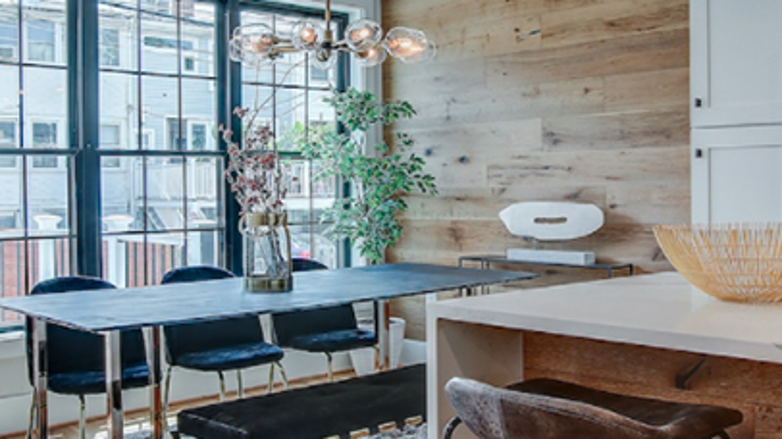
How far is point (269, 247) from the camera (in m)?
3.721
